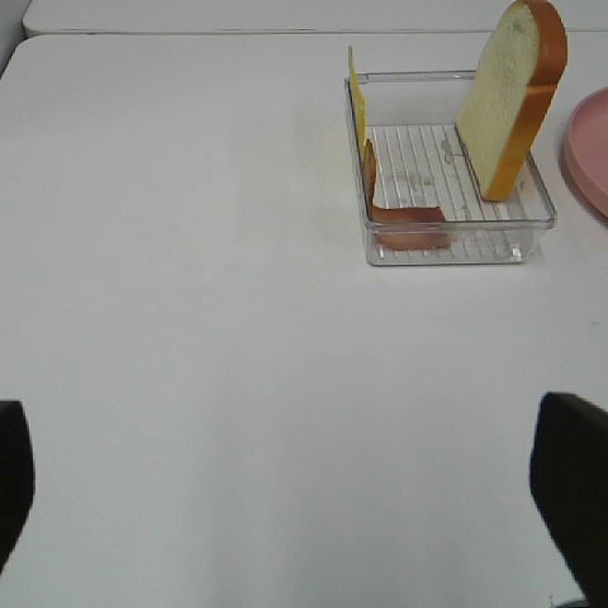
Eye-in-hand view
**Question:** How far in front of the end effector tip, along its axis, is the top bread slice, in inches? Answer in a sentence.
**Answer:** Counting only the direction the gripper points, the top bread slice is ahead of the jaw tips by 14.6 inches.

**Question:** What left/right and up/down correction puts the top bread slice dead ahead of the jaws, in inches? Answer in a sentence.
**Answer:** The in-plane displacement between the gripper axis and the top bread slice amounts to 7.0 inches to the right and 2.1 inches up.

